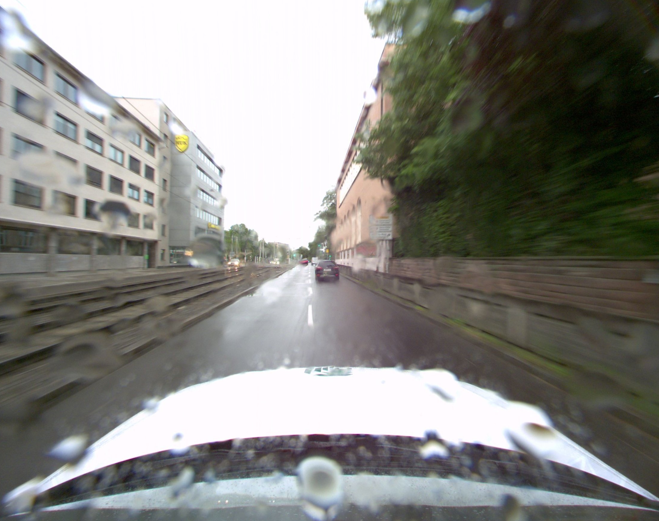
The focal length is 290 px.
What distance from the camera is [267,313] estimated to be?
8093 millimetres

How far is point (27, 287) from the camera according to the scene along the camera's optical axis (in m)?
16.3

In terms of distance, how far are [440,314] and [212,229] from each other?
48.5m

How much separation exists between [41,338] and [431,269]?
486 inches

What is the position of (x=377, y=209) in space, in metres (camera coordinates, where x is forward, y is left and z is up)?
(23.01, -3.78, 3.98)

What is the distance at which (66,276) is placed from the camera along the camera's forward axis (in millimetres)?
23060

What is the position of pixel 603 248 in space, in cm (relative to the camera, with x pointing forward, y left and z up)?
(597, -552, 24)

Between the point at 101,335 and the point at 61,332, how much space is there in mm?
1068

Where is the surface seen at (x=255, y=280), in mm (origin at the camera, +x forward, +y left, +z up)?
(20841, 5328, -1419)

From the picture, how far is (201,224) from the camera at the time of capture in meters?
44.3

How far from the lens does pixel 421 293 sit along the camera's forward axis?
28.3 feet

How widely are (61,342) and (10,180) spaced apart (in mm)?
22340

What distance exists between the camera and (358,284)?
17.2 metres

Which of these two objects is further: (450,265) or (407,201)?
(407,201)

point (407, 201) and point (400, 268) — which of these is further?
point (400, 268)

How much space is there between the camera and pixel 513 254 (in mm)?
8466

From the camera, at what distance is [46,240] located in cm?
2130

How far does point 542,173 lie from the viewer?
7.38 m

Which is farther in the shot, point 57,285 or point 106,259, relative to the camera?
point 106,259

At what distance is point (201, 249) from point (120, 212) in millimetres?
16988

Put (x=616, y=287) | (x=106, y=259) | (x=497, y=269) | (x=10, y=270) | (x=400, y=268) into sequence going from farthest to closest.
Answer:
1. (x=106, y=259)
2. (x=10, y=270)
3. (x=400, y=268)
4. (x=497, y=269)
5. (x=616, y=287)

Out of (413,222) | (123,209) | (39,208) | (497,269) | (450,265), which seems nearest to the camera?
(497,269)

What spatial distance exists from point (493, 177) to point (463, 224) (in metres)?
1.79
